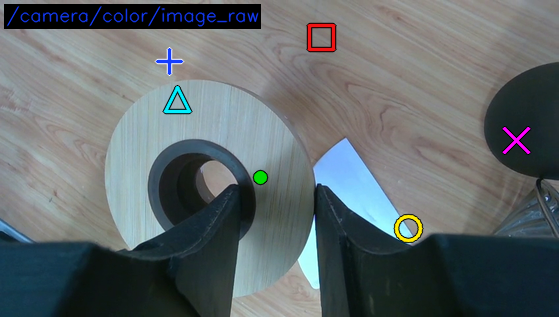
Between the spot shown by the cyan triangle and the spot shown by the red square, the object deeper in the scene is the spot shown by the red square.
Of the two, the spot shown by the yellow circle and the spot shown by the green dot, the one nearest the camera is the spot shown by the green dot.
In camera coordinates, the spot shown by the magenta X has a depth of 0.207 m.
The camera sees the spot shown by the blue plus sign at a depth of 0.292 m.
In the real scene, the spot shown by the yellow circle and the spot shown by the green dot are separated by 0.198 m, point to point.
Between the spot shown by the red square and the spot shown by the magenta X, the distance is 0.174 m.
